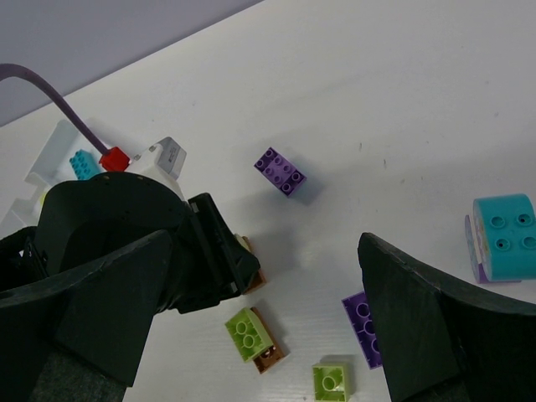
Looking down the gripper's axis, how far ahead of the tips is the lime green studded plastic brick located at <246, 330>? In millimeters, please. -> Roughly 35 mm.
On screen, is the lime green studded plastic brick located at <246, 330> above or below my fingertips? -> In the picture, the lime green studded plastic brick located at <246, 330> is below the fingertips.
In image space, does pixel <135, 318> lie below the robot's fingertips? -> Yes.
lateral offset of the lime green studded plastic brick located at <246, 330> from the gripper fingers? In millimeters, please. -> It comes to 25 mm left.
